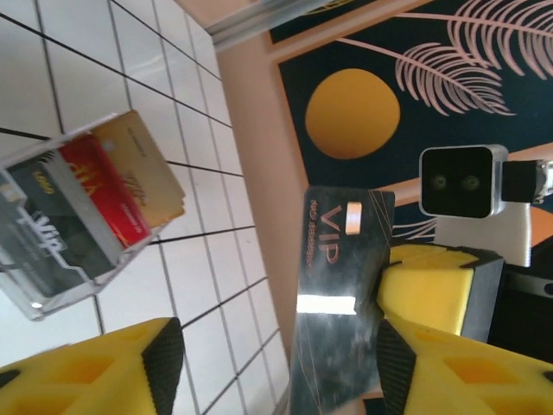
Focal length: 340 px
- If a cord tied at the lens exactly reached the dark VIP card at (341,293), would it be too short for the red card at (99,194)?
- Yes
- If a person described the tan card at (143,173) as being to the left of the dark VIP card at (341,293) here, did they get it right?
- Yes
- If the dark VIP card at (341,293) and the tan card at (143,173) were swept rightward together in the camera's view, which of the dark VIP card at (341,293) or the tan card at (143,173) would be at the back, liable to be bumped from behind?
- The tan card
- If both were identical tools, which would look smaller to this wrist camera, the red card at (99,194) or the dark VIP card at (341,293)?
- The red card
